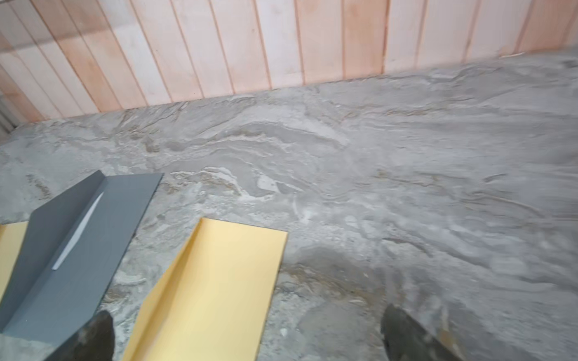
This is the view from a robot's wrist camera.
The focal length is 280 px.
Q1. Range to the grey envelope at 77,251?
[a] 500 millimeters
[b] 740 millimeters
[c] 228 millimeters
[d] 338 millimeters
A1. d

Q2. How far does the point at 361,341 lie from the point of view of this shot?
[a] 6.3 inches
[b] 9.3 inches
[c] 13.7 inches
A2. b

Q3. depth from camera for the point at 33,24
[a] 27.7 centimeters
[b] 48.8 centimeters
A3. b

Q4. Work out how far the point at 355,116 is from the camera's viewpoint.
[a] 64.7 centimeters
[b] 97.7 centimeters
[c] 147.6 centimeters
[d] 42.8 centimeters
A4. d

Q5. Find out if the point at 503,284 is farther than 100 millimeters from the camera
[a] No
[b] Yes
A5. b

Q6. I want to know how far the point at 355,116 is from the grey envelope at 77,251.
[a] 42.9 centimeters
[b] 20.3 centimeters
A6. a

